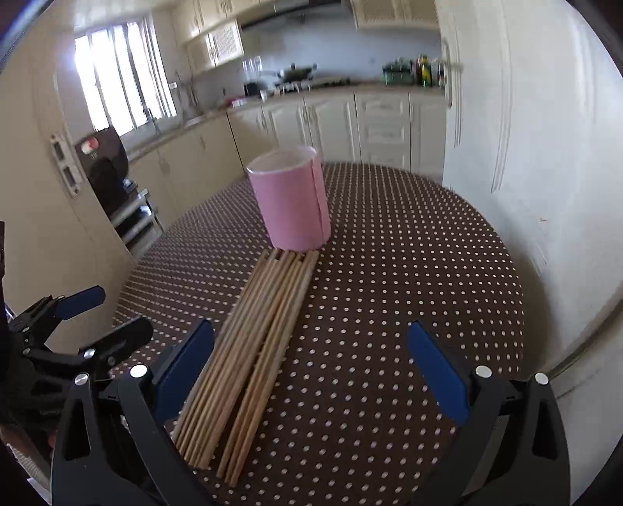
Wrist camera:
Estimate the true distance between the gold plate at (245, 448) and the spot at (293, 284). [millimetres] no gold plate in view
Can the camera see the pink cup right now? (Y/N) Y
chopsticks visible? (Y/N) Y
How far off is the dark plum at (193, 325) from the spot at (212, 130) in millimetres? not in the image
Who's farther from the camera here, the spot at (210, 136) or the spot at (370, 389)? spot at (210, 136)
